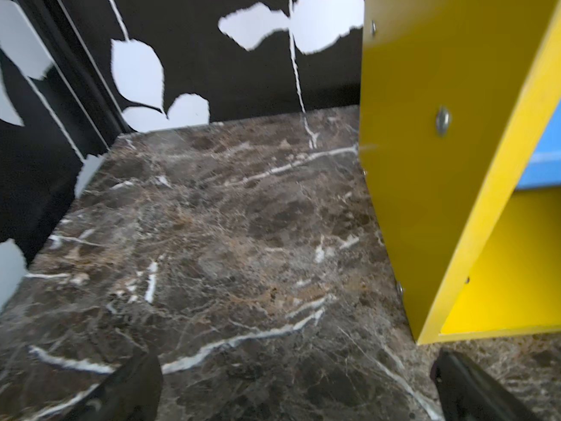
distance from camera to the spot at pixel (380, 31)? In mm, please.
195 mm

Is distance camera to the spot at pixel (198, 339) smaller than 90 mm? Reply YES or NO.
NO

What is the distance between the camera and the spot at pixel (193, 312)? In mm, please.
234 mm

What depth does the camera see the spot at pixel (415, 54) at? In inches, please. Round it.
6 in

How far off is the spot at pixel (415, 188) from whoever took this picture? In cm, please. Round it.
16 cm

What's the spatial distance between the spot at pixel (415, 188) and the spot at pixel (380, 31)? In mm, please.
111 mm

